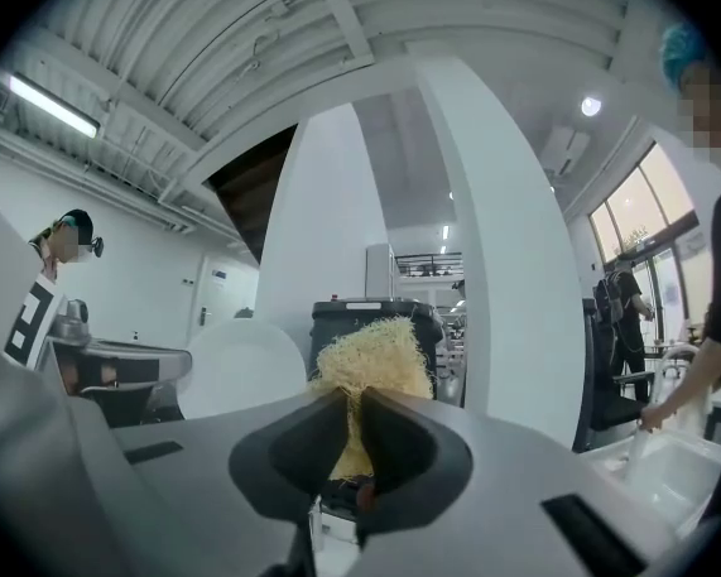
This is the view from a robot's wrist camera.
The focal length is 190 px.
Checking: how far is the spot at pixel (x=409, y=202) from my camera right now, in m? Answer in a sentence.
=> The spot at pixel (x=409, y=202) sits 4.92 metres from the camera.
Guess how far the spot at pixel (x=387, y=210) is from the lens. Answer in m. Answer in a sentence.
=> The spot at pixel (x=387, y=210) appears at a camera distance of 5.22 metres.
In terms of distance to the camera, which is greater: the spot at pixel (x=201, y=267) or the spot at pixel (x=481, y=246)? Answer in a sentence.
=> Of the two, the spot at pixel (x=201, y=267) and the spot at pixel (x=481, y=246), the farther is the spot at pixel (x=201, y=267).
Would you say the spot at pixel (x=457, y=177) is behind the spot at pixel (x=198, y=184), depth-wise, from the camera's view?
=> no
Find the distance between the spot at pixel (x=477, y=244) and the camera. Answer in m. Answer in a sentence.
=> Along the camera's viewing axis, the spot at pixel (x=477, y=244) is 0.37 metres out.
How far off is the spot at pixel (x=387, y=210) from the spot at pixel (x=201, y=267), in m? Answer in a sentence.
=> The actual distance between the spot at pixel (x=201, y=267) and the spot at pixel (x=387, y=210) is close to 4.69 metres.
